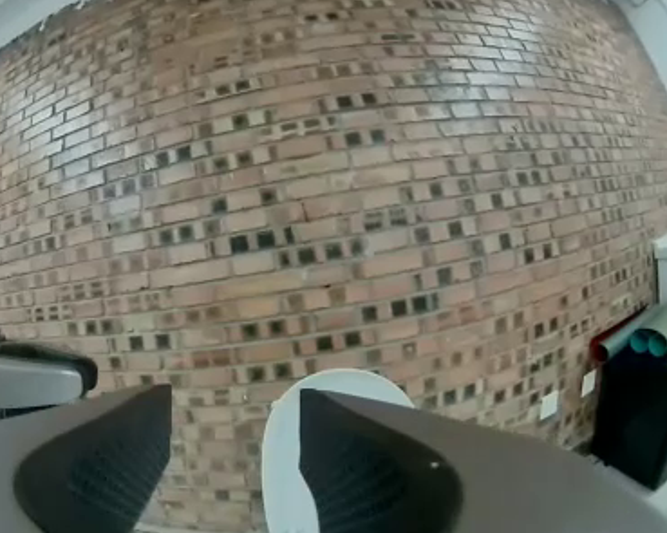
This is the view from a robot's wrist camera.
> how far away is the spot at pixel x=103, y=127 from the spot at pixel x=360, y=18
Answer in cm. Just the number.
98.5
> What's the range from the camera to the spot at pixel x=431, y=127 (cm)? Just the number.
82.7
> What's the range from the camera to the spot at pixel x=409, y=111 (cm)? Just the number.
81.5
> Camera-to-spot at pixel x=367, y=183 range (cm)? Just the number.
78.2
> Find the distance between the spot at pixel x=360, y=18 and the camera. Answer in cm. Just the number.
79.8
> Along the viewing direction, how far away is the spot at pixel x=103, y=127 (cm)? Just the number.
61.8
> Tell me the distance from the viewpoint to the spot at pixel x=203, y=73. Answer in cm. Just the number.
68.9
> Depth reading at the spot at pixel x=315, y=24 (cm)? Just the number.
76.5
